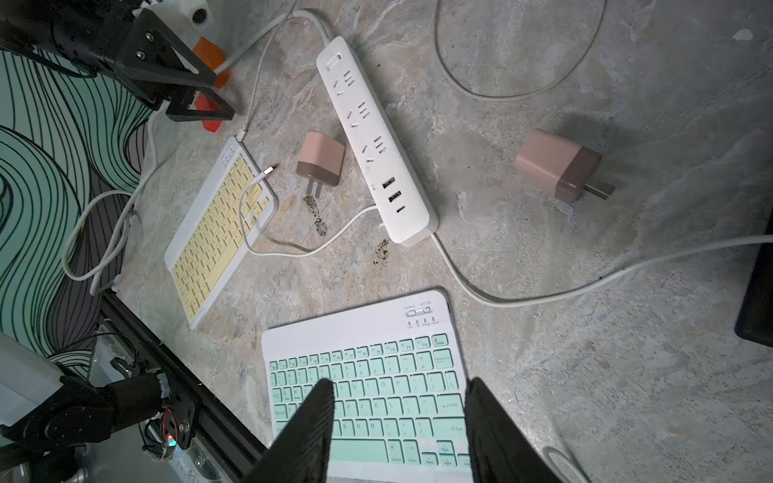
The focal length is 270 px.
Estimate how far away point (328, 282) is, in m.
0.30
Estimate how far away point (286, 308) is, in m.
0.33
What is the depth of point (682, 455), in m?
0.17
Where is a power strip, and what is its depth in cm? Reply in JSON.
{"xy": [409, 217], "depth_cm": 23.3}
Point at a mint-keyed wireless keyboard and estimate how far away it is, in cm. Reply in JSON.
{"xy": [385, 349], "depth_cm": 26.1}
